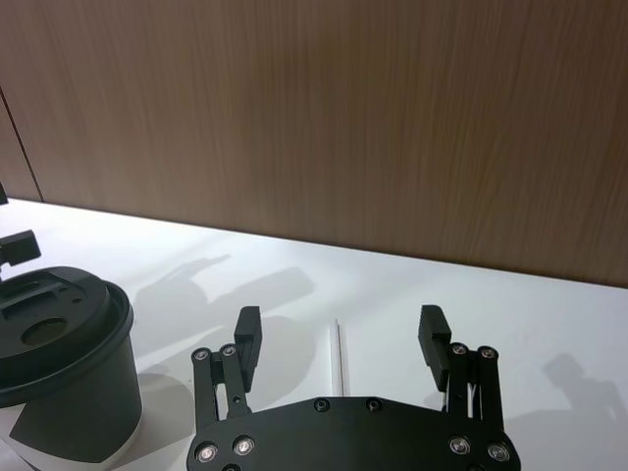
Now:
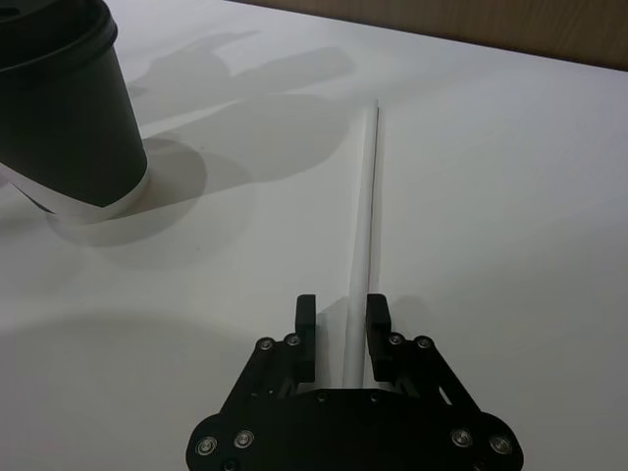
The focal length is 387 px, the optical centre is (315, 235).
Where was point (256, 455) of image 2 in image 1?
on the gripper
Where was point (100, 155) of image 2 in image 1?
[107, 420]
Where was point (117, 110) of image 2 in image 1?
[125, 377]
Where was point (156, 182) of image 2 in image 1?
[148, 422]
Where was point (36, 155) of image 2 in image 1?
[53, 435]
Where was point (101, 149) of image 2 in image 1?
[108, 414]
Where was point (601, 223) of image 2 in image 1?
[535, 421]
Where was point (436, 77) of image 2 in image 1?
[380, 289]
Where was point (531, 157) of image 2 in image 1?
hidden
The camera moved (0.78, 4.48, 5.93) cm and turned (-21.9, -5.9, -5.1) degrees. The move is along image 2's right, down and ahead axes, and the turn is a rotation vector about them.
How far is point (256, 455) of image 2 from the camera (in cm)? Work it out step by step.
In image 1: it moves with the camera, so can't triangulate
Depth by eye: about 9.6 cm
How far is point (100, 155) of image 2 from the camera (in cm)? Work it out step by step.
In image 1: (107, 420)
Lens distortion: small
With the camera's turn undone = (107, 420) rotated by (21.9, 5.9, 5.1) degrees = (164, 241)
Disparity in y = 241 - 155 = 86 px
Pixels from centre = 241 - 235 = 6 px
Depth = (focal length * move down - pixels from centre * move ahead) / disparity = (387 * 4.48 - 6 * 5.93) / 86 = (1733.76 - 35.58) / 86 = 1698.18 / 86 = 19.7 cm
